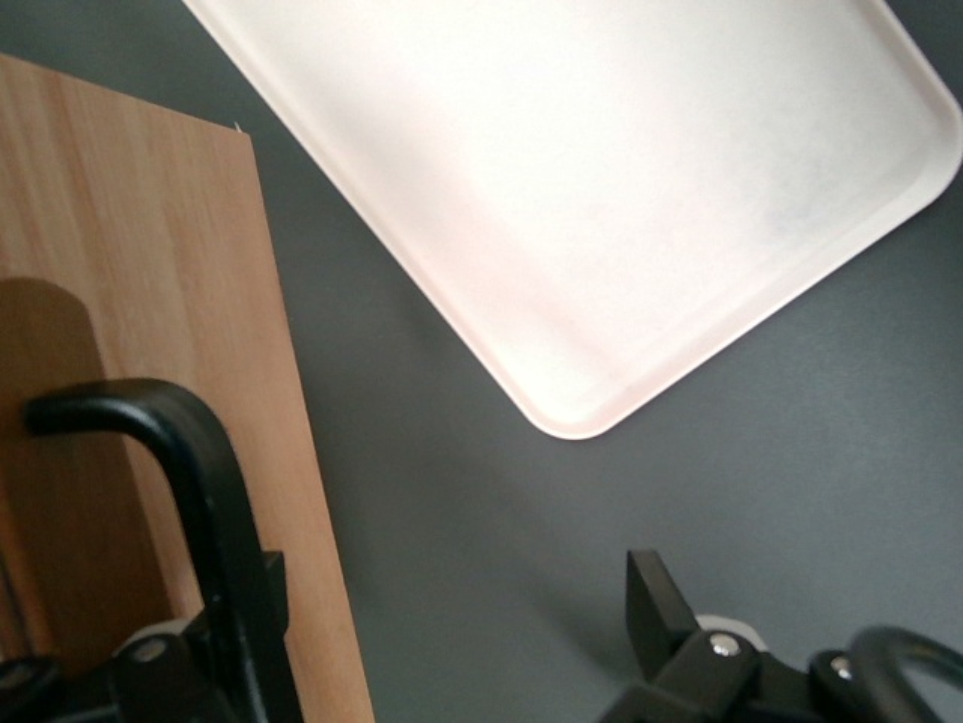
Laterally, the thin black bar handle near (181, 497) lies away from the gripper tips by 2 inches left.
